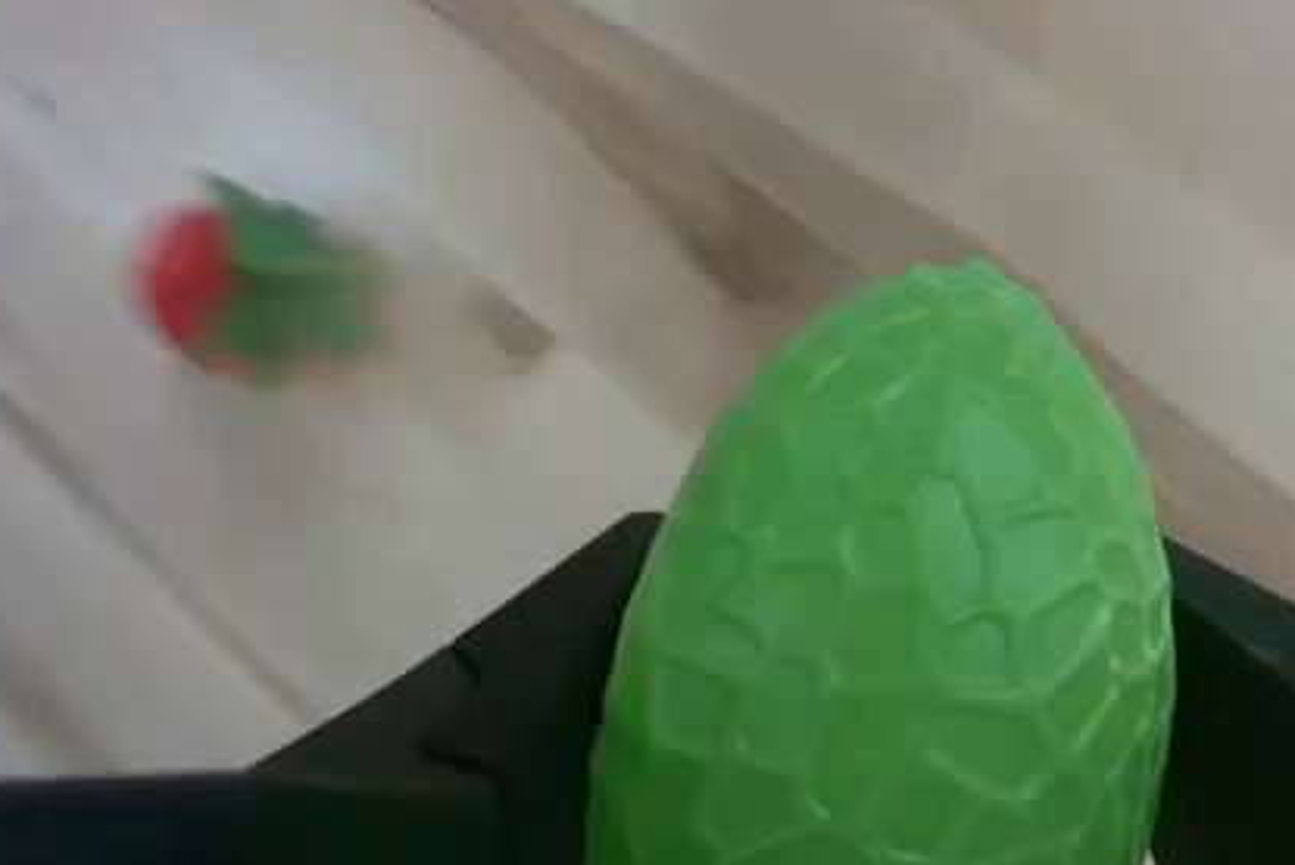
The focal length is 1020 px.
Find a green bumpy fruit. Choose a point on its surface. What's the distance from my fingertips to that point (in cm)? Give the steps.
Where the fingertips would meet: pixel (902, 560), depth: about 10.9 cm
Green bumpy fruit: pixel (878, 763), depth: about 6.7 cm
Forward = object depth - fingertip depth = 6.7 - 10.9 = -4.2 cm
Right of the fingertips: about -0.6 cm
Down from the fingertips: about 0.6 cm
Distance = sqrt(forward^2 + right^2 + down^2) = sqrt((-4.2)^2 + (-0.6)^2 + 0.6^2) = 4.3 cm
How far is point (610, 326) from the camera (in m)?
0.189
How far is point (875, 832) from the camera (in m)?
0.067
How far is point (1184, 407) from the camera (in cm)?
17.1
